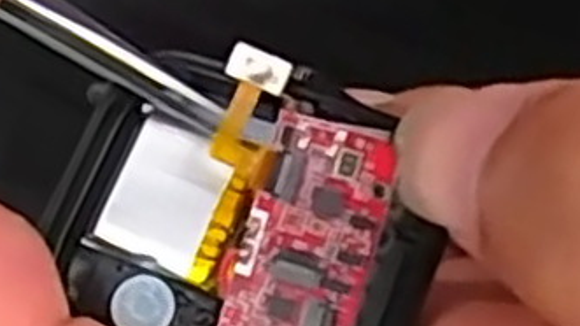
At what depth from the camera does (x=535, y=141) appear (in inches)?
4.25

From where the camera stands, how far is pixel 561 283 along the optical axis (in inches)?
4.05

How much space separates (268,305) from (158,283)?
0.01 m

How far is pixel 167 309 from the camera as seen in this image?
129 millimetres

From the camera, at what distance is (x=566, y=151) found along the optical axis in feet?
0.34

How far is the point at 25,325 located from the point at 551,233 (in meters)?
0.05

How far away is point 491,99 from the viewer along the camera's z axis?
120mm

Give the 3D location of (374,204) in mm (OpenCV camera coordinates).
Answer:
(9, 4, 128)

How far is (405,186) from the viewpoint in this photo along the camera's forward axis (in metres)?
0.13

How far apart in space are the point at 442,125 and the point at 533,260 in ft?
0.07

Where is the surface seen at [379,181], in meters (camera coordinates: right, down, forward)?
(0.010, 0.002, 0.129)

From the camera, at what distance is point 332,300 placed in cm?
12.7

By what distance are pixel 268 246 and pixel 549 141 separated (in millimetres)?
36

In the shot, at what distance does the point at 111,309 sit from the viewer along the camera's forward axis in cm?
13.0

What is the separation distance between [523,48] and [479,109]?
136 millimetres

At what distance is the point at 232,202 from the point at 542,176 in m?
0.04

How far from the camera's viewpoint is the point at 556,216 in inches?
4.02

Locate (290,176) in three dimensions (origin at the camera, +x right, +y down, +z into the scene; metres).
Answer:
(0.000, 0.001, 0.130)
